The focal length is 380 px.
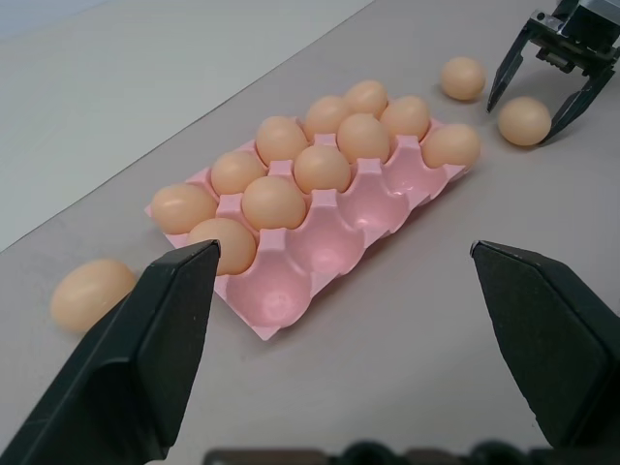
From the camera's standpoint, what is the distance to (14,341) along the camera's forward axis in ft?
0.748

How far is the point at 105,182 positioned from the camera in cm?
32.0

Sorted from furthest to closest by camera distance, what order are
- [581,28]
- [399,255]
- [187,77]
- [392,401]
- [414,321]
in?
[187,77] > [581,28] > [399,255] > [414,321] > [392,401]

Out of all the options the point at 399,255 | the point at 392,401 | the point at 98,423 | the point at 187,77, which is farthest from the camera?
the point at 187,77

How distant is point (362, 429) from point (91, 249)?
0.721ft

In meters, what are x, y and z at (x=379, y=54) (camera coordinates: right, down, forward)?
(0.081, -0.212, 0.449)

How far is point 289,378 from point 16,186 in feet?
0.952

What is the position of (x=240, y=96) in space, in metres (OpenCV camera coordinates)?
(-0.073, -0.145, 0.401)

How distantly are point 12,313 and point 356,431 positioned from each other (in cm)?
22.5

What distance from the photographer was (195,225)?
24.4 cm

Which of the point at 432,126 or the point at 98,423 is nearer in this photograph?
the point at 98,423

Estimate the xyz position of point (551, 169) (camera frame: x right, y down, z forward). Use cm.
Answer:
(19.4, -5.2, 30.5)

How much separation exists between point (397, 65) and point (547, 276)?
1.338 feet

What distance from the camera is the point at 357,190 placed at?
26.5cm

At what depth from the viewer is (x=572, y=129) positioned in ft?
1.100

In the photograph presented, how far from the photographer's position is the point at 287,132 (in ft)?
0.936

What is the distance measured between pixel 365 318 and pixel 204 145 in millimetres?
218

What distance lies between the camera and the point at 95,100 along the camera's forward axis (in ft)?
1.340

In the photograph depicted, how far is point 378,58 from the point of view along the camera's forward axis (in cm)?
44.2

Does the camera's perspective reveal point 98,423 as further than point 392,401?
No

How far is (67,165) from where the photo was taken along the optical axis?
13.29 inches

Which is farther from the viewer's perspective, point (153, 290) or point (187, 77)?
point (187, 77)

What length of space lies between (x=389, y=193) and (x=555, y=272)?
193 millimetres
